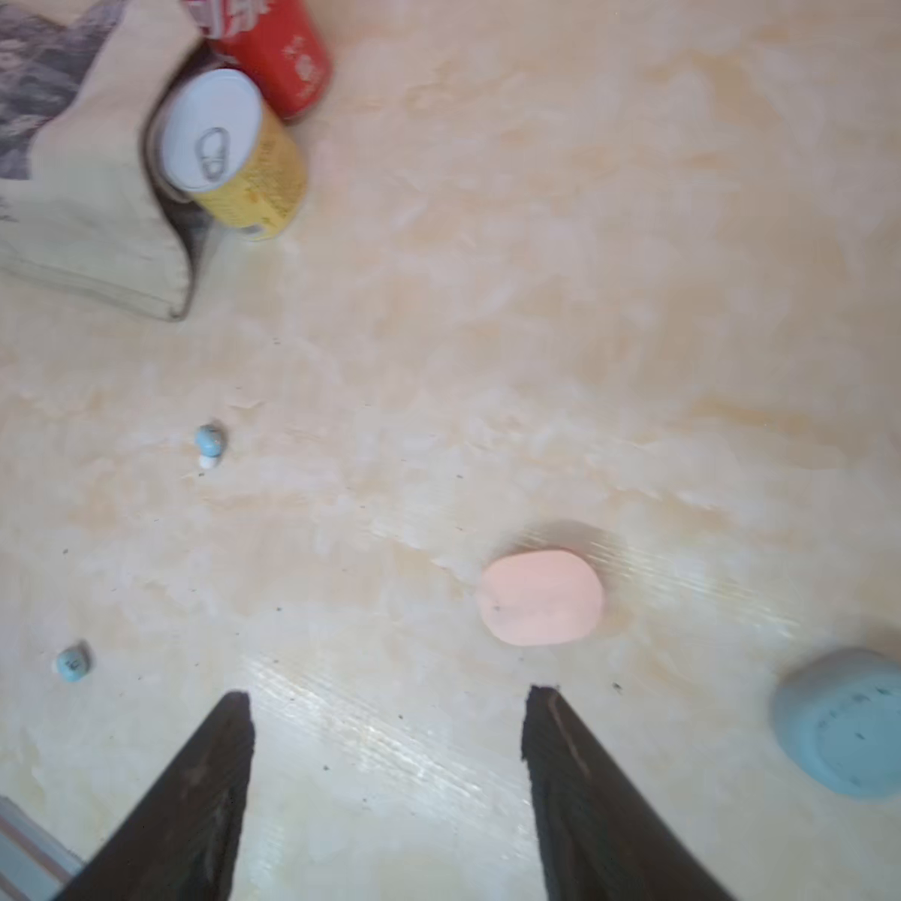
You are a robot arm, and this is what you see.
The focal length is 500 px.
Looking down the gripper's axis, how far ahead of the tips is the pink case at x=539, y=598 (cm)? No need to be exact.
14 centimeters.
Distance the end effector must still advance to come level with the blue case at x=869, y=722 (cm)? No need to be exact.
7 centimeters.
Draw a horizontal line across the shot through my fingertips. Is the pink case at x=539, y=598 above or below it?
Above.
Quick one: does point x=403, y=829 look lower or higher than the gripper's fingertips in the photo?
Lower.
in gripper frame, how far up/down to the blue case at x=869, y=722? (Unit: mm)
100 millimeters down.
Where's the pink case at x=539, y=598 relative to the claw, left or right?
Right.
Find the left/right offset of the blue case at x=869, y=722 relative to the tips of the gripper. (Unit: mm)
194 millimeters to the right.
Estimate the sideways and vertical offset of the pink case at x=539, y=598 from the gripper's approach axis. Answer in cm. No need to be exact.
8 centimeters to the right, 10 centimeters down.
